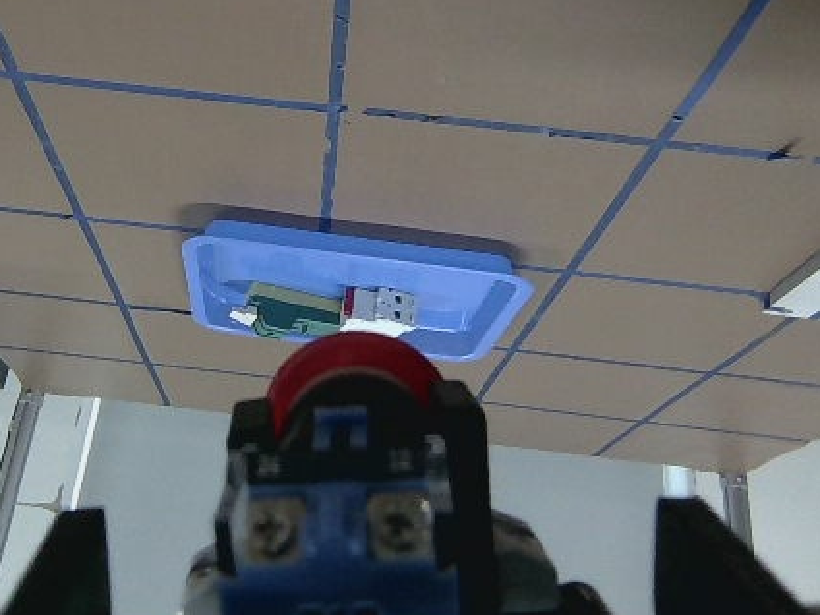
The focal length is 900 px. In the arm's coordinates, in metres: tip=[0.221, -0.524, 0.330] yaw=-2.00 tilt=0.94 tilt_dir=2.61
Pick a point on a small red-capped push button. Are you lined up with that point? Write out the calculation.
Small red-capped push button: pixel (349, 480)
Spot straight below the gripper: (385, 410)
Error right in the image ~ -0.005 m
Error up in the image ~ 0.016 m (as if seen from straight overhead; perspective puts the point's pixel below the landing spot)
Image right, in the arm's axes = (cos(yaw), sin(yaw)) = (cos(-2.00), sin(-2.00)) = (-0.416, -0.909)
Image up, in the arm's axes = (-sin(yaw), cos(yaw)) = (0.909, -0.416)
Move = error right * image right + error up * image up = -0.005 * (-0.416, -0.909) + 0.016 * (0.909, -0.416) = (0.017, -0.002) m
Target = tip + move = (0.221, -0.524) + (0.017, -0.002) = (0.238, -0.526) m
Length of the move = sqrt(0.017**2 + (-0.002)**2) = 0.017 m
Lined up (within 0.02 m)? 0.017 < 0.02, so yes
